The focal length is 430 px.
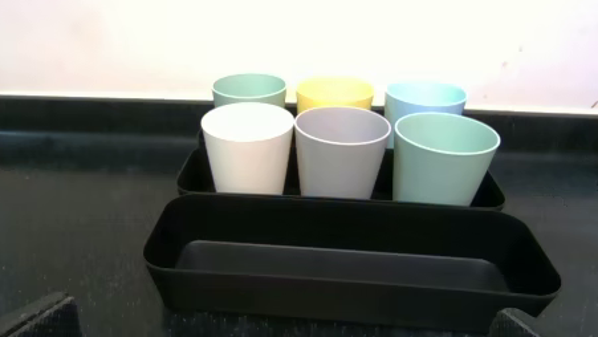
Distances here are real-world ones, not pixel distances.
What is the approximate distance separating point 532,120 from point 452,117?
8.13 inches

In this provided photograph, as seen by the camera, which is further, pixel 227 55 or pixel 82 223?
pixel 227 55

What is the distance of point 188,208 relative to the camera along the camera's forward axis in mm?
343

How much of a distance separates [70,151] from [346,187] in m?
0.36

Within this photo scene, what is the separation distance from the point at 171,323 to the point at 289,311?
82 millimetres

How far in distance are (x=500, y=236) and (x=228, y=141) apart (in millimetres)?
229

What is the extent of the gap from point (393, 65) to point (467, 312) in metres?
0.36

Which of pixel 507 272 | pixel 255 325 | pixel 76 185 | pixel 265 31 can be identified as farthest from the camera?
pixel 265 31

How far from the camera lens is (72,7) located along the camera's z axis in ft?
1.75

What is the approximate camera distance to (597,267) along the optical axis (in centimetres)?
35.5

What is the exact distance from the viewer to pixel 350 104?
1.499 feet

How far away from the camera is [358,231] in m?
0.35

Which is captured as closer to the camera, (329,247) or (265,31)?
(329,247)

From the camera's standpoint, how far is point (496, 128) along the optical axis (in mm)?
562

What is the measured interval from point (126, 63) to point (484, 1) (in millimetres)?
451

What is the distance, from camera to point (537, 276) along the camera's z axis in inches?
12.06

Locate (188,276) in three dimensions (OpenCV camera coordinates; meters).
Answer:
(-0.072, 0.071, 0.273)

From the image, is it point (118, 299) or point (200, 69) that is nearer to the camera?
point (118, 299)

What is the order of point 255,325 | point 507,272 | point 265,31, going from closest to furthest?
point 255,325
point 507,272
point 265,31

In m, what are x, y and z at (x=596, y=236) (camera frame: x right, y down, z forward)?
(0.259, 0.061, 0.393)

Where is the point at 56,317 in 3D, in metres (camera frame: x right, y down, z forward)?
(-0.051, 0.031, 0.083)

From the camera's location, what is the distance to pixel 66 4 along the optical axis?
531mm

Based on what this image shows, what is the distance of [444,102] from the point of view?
1.545 feet
